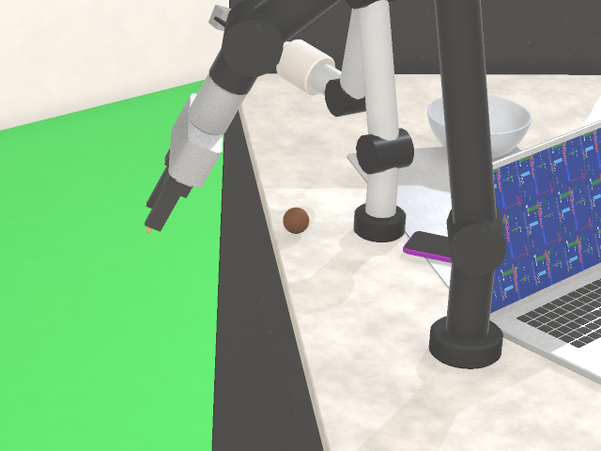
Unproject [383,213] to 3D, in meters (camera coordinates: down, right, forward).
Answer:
(-0.018, 0.125, 3.116)

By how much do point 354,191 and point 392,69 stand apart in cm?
29.1

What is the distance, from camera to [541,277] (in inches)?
116.58

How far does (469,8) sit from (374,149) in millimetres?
509

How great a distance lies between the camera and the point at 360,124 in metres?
3.536

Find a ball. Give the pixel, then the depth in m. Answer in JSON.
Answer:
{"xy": [296, 220], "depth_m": 3.111}

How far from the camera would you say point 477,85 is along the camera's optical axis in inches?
103.69

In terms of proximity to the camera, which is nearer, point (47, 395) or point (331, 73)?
point (331, 73)

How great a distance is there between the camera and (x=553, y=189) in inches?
117.10

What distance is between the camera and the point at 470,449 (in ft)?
8.525

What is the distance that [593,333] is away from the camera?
2.869 metres

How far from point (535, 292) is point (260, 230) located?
0.999m

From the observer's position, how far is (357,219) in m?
3.126

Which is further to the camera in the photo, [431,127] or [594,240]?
[431,127]

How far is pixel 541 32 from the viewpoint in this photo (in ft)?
12.330

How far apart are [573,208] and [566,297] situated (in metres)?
0.136

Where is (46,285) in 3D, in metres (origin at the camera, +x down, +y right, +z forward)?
(0.139, -0.594, 4.852)

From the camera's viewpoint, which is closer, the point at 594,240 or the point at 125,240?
the point at 594,240
